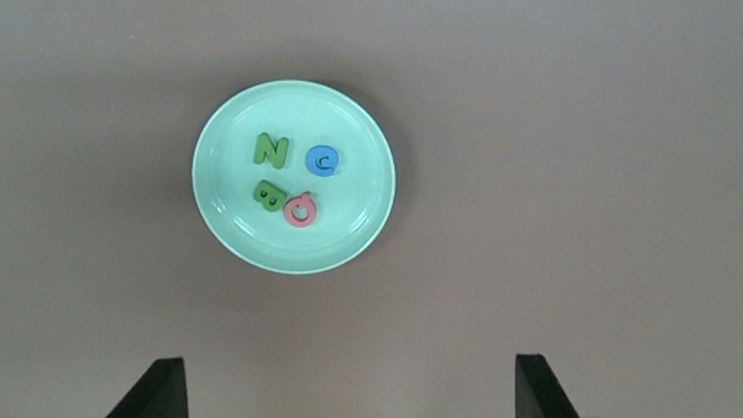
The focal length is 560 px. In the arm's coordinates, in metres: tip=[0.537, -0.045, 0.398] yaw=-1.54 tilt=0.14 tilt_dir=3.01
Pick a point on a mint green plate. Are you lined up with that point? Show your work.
Mint green plate: at (313, 116)
Spot straight below the gripper: (381, 118)
Gap right in the picture ≈ -0.068 m
Gap up in the picture ≈ 0.004 m
Picture right, in the arm's axes = (cos(yaw), sin(yaw)) = (cos(-1.54), sin(-1.54)) = (0.031, -1.000)
Picture up, in the arm's axes = (-sin(yaw), cos(yaw)) = (1.000, 0.031)
Move = gap right × picture right + gap up × picture up = -0.068 × (0.031, -1.000) + 0.004 × (1.000, 0.031) = (0.002, 0.068) m
Goal = tip + move = (0.537, -0.045) + (0.002, 0.068) = (0.539, 0.023) m
Distance to move = √(0.002² + 0.068²) = 0.068 m
Lined up (within 0.02 m)? 0.068 ≥ 0.02, so no
